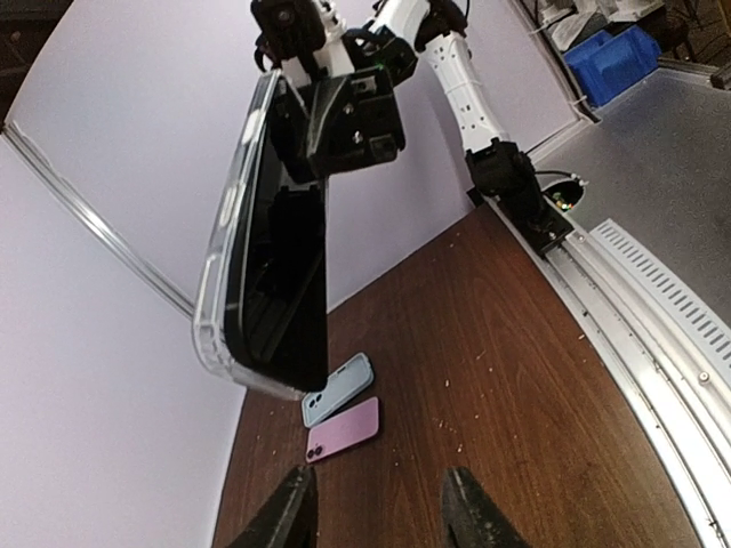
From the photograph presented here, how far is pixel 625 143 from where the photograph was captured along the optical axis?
54.3 cm

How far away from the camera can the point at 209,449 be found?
2.404 ft

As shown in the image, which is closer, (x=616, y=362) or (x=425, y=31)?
(x=616, y=362)

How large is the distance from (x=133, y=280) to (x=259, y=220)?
875 mm

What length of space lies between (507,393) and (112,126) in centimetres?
91.0

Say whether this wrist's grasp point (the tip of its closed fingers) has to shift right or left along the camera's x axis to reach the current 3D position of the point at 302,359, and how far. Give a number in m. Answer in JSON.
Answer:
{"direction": "left", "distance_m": 0.030}

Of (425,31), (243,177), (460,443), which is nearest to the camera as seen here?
(243,177)

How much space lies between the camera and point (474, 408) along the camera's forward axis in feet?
1.42

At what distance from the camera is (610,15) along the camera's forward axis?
0.89m

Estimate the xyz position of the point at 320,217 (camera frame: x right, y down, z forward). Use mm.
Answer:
(-28, -35, 195)

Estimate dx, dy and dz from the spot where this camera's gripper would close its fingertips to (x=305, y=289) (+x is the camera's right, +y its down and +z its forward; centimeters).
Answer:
(-3.2, -5.1, 7.2)

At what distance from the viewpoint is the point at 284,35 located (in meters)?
0.20

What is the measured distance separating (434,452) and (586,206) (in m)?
0.42

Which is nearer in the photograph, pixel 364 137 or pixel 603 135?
pixel 364 137

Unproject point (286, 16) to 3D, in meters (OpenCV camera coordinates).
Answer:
(-0.055, -0.164, 0.191)

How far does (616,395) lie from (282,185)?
0.35 meters

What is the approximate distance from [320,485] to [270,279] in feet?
1.53

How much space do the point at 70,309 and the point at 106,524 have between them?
0.43 meters

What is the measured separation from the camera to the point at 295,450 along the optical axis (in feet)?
1.98

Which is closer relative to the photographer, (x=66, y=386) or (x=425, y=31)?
(x=425, y=31)

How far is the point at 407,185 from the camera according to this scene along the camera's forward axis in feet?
2.50

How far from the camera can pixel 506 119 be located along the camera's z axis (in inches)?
27.61

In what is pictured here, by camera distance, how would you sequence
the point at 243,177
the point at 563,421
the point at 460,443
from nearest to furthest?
the point at 243,177
the point at 563,421
the point at 460,443

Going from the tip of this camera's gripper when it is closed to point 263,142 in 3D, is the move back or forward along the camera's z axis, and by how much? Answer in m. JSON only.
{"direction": "forward", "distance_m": 0.050}

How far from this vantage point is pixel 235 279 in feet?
0.38

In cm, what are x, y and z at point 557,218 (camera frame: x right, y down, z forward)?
(28.1, -10.4, 54.2)

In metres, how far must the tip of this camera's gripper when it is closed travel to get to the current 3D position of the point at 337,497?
0.45
